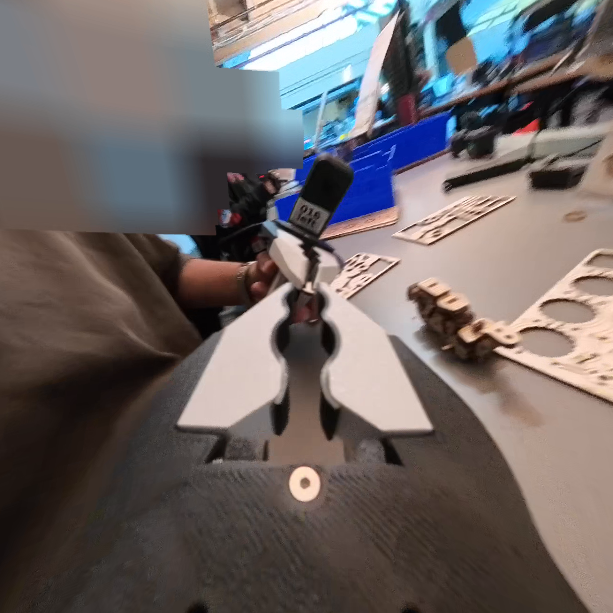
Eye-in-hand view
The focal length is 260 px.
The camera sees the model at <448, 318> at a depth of 8.1in.
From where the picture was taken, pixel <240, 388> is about 2.9in away.
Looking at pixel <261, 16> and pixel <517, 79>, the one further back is pixel <261, 16>.
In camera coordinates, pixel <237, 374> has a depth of 3.1in.
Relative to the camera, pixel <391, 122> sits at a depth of 146.3in.
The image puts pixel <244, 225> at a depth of 49.8in.
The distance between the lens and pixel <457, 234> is 15.0in.
